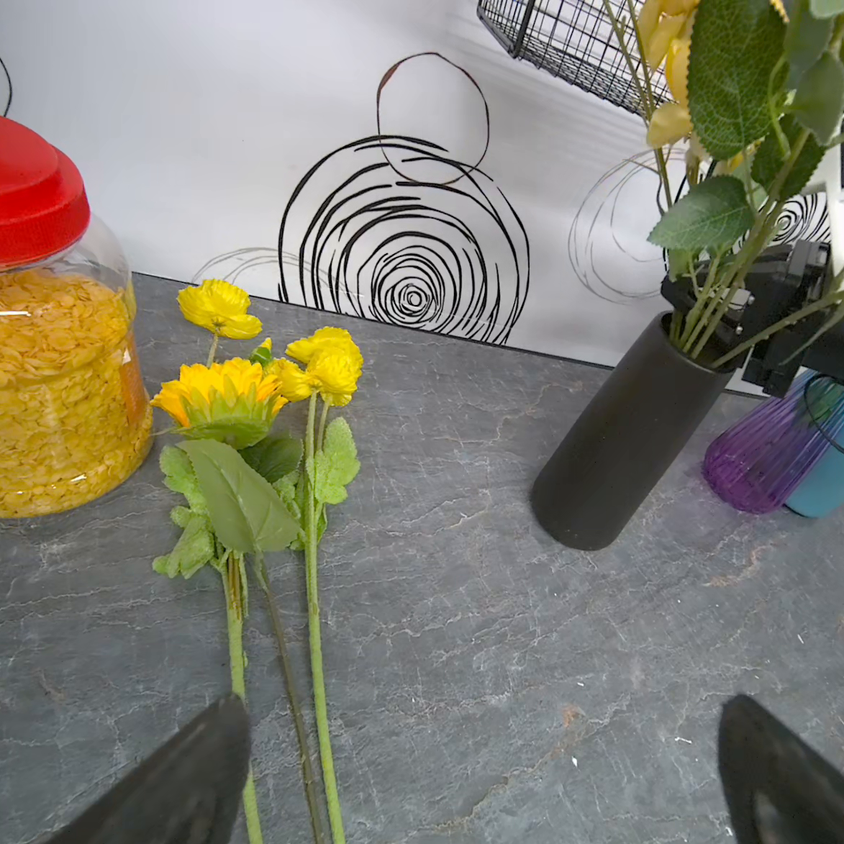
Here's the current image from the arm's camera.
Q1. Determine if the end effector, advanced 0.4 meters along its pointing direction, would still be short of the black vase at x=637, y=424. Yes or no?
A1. No

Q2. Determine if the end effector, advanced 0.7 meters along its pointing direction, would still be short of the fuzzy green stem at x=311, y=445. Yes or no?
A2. No

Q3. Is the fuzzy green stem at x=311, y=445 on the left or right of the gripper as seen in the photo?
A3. Left

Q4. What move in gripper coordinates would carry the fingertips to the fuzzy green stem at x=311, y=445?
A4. Left by 0.147 meters, then down by 0.101 meters, then forward by 0.297 meters

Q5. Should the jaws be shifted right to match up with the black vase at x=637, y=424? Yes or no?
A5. Yes

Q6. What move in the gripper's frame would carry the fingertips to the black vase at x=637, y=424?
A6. Right by 0.115 meters, then down by 0.070 meters, then forward by 0.270 meters

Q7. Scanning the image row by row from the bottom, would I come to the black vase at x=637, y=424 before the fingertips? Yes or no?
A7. No

